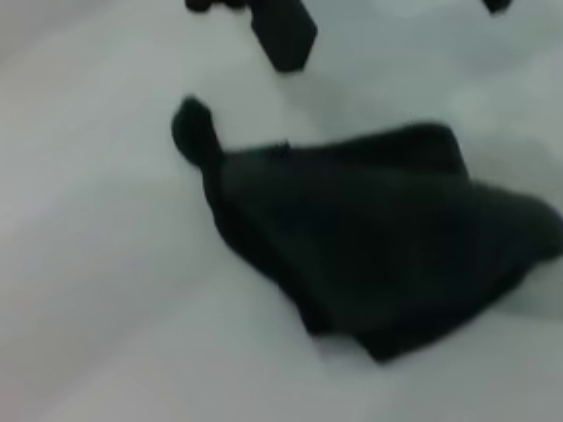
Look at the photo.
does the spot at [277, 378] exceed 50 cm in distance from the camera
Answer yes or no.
No

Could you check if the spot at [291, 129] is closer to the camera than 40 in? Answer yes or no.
Yes

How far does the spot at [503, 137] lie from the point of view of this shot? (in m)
The spot at [503, 137] sits about 0.443 m away.

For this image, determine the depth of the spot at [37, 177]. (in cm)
Depth: 45.4 cm.

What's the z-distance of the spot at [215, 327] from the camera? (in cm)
Its depth is about 38.5 cm.

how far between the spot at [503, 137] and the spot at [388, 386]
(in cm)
Estimated: 12.9 cm.

